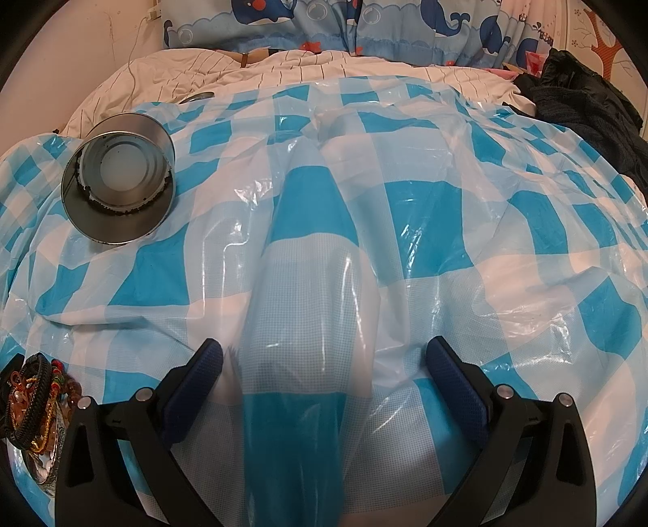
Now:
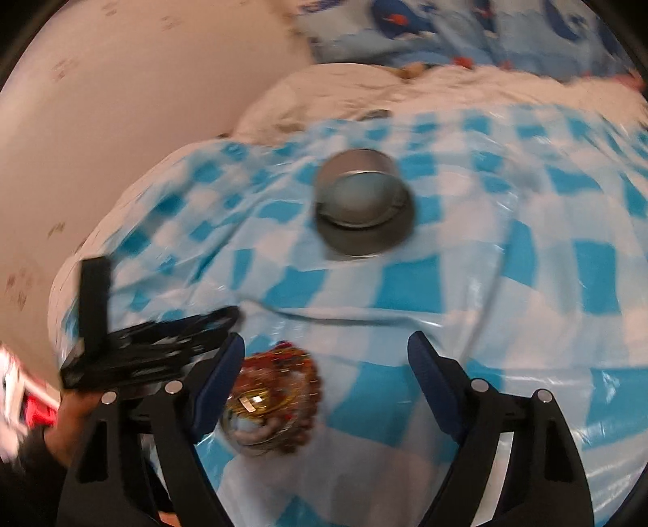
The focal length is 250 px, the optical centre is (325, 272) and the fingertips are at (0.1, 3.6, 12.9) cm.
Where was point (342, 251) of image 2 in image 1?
[104, 240]
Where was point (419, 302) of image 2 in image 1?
[153, 289]
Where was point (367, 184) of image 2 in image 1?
[134, 155]
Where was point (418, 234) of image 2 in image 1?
[180, 207]
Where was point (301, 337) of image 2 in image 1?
[66, 349]
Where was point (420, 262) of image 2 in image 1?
[168, 239]
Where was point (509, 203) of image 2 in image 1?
[290, 148]
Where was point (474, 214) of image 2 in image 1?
[242, 169]
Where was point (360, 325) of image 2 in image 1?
[108, 328]
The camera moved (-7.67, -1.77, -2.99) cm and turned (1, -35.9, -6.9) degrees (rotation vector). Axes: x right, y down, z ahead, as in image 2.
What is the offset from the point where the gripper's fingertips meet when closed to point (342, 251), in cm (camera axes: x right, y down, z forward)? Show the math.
Same point in image 1: (104, 240)
Lens distortion: too large to triangulate
Estimated depth ≈ 25.1 cm
Right of the camera = (x − centre x) × depth ÷ focal length = (342 − 325) × 25.1 ÷ 250 = 1.7 cm
Down from the camera = (y − centre y) × depth ÷ focal length = (251 − 272) × 25.1 ÷ 250 = -2.1 cm
From the fingertips = (right, down, depth) − fingertips = (1.7, -2.1, 25.1) − (0.1, 3.6, 12.9) = (1.6, -5.7, 12.2) cm
Between the fingers? no
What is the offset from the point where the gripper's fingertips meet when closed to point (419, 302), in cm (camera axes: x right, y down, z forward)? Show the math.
Same point in image 1: (153, 289)
Lens distortion: too large to triangulate
Estimated depth ≈ 17.0 cm
Right of the camera ≈ 6.8 cm
Down from the camera ≈ 2.1 cm
From the fingertips = (right, down, depth) − fingertips = (6.8, 2.1, 17.0) − (0.1, 3.6, 12.9) = (6.7, -1.5, 4.1) cm
Between the fingers? no
